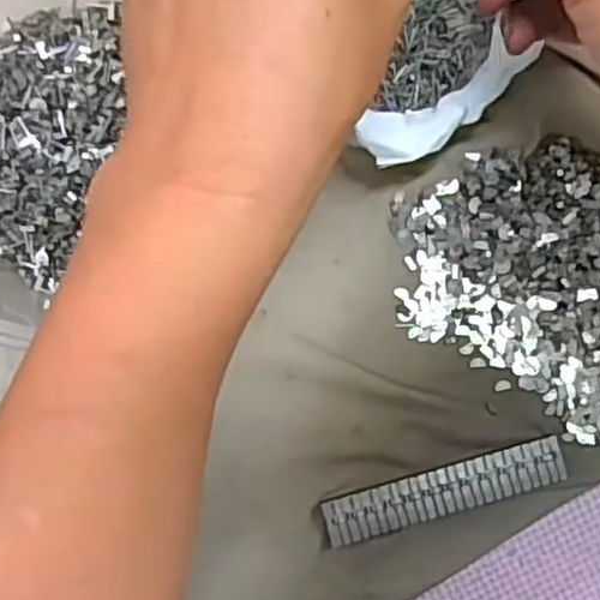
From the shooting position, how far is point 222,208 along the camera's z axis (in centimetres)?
16.0

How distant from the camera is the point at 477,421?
0.309 metres

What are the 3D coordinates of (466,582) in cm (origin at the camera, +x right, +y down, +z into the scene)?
(7.0, 11.8, 30.7)

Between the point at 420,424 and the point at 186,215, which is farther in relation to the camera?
the point at 420,424

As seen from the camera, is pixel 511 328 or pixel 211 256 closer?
pixel 211 256

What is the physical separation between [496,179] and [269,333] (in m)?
0.111

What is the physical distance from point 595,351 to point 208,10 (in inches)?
8.54

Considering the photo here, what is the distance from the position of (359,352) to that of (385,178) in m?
0.071

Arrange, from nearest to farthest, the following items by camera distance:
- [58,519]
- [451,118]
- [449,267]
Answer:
[58,519] < [451,118] < [449,267]

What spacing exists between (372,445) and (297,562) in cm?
5.6

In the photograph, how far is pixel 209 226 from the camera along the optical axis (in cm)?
16.0

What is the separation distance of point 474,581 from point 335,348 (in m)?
0.113

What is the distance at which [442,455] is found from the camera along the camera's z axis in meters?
0.308

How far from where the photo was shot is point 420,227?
31.1 cm

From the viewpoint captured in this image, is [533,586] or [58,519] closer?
[58,519]

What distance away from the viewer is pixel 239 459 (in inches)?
11.95

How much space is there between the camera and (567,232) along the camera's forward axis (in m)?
0.305

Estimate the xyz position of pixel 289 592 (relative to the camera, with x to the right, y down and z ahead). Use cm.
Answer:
(-0.4, 11.9, 30.1)

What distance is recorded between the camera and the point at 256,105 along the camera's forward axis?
0.522 ft

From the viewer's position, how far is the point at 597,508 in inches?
12.30

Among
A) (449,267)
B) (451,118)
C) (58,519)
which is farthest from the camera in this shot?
(449,267)

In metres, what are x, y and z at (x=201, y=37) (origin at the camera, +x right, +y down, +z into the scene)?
(-0.020, -0.054, 0.164)

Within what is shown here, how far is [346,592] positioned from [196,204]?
202 millimetres
